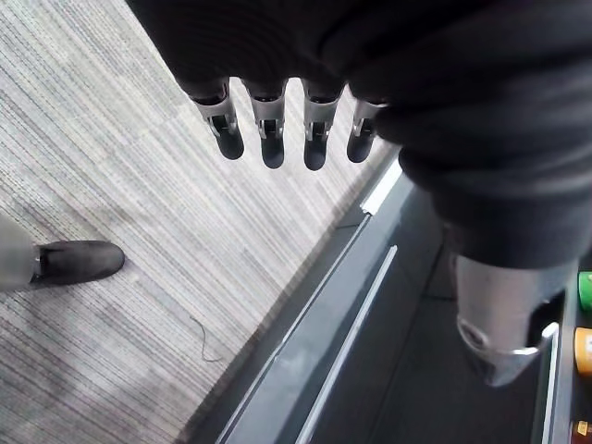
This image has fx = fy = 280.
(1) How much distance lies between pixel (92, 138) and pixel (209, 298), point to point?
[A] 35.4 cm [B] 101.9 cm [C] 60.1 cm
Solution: A
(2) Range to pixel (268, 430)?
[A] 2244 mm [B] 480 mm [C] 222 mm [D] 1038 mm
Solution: B
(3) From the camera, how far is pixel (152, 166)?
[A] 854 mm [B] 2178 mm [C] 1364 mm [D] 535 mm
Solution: D
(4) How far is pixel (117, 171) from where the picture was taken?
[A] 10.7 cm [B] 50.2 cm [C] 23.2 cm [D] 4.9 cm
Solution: B
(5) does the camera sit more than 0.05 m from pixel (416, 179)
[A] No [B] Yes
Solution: B
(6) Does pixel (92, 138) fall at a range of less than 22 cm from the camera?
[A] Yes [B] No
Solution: B
